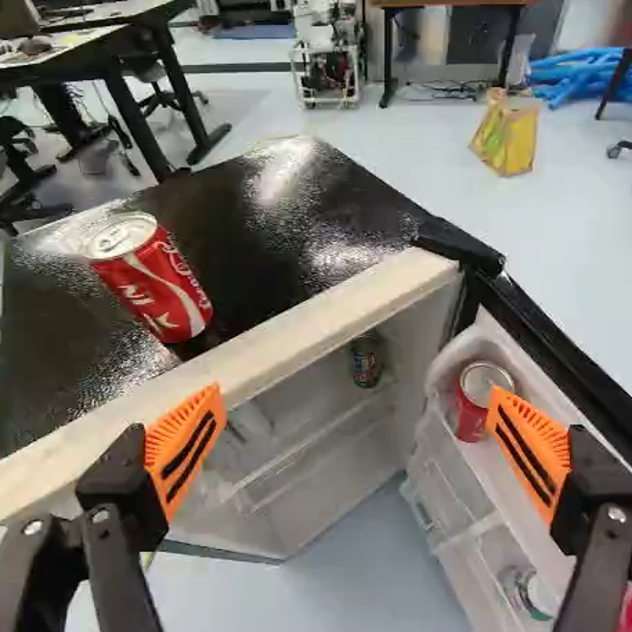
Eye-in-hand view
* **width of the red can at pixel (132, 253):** 58 mm
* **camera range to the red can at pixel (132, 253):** 233 mm
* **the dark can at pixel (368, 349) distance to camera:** 620 mm
